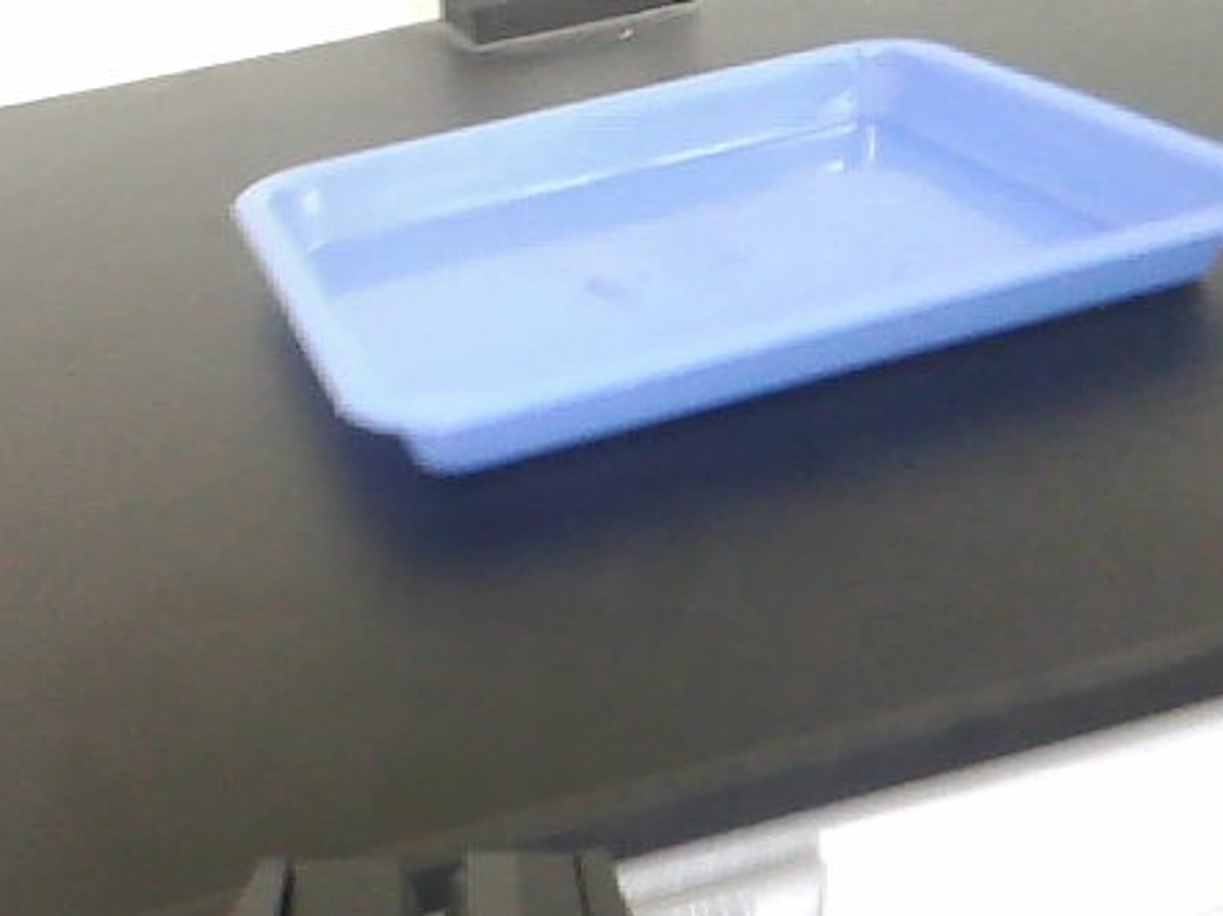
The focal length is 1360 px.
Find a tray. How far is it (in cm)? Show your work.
Pixel: (568, 275)
Edge pixels: (299, 339), (1158, 125)
Size in the image = √((1158 − 299)² + (339 − 125)²) = 885 px
Actual size ≈ 32.4 cm
Distance = focal length × actual size ÷ size in the image = 1360 × 32.4 ÷ 885 = 49.8 cm
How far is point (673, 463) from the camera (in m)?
0.415
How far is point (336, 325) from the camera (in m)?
0.461
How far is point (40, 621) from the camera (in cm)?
39.4
